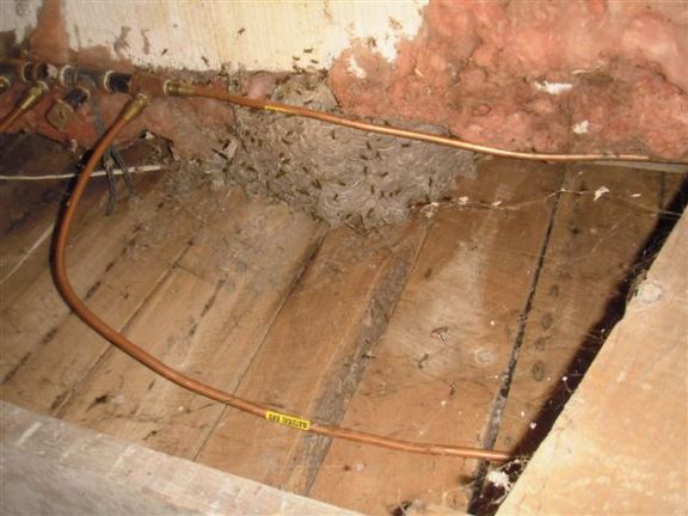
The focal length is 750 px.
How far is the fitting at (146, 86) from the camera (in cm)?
108.6
